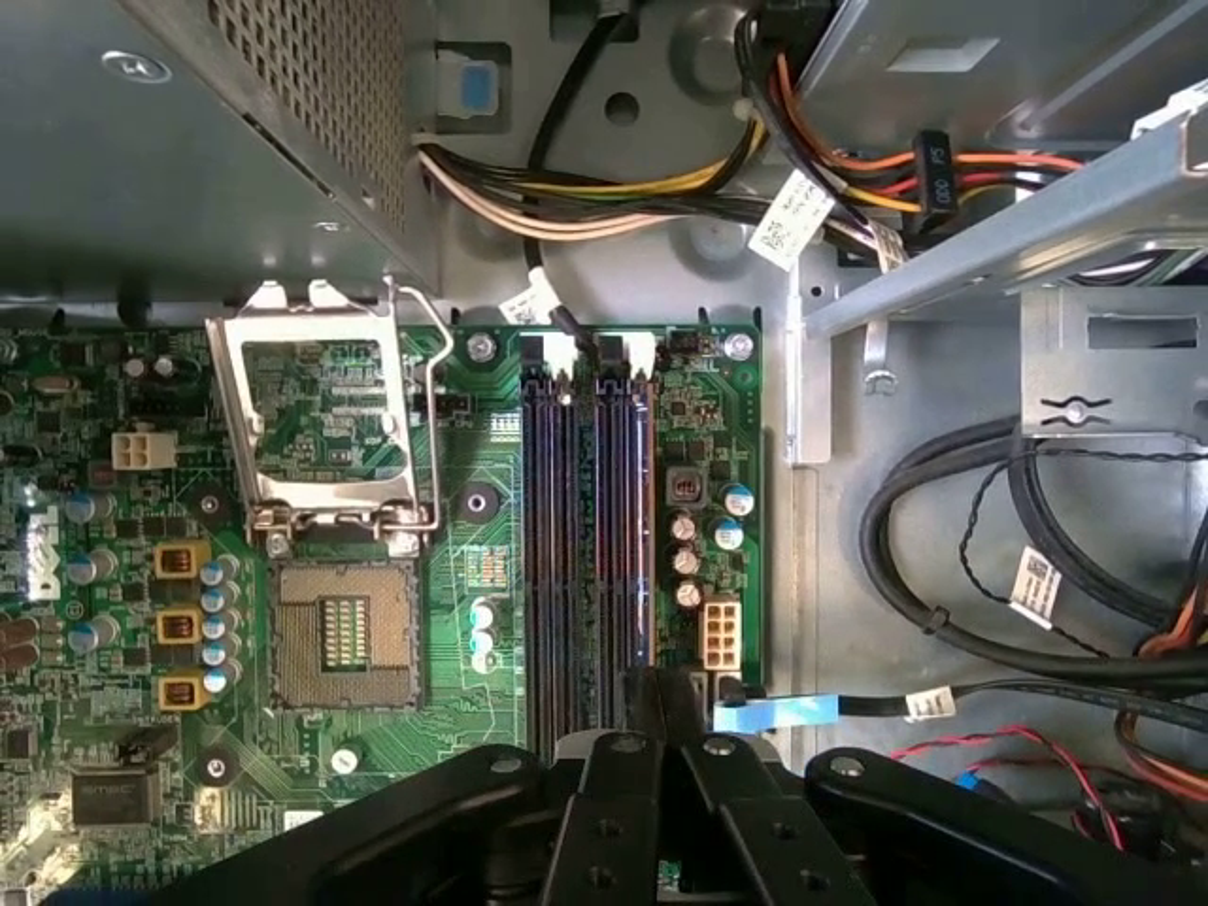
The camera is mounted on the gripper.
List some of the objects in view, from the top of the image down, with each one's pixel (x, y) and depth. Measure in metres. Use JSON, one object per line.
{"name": "black cable", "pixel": [604, 29], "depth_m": 0.216}
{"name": "blue tape", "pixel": [478, 82], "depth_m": 0.217}
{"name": "multicolored wire bundle", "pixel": [535, 202], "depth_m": 0.204}
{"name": "black cable", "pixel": [1154, 259], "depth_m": 0.176}
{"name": "silver metal bracket", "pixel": [1095, 361], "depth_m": 0.171}
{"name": "silver metal bracket", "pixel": [808, 361], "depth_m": 0.217}
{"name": "silver metal bracket", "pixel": [880, 380], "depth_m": 0.185}
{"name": "metal CPU socket bracket", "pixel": [391, 510], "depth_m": 0.206}
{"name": "black cable", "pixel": [874, 550], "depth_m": 0.222}
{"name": "green motherboard", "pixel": [180, 695], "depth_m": 0.204}
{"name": "black cable", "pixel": [1178, 714], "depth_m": 0.185}
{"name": "blue tape", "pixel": [754, 716], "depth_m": 0.195}

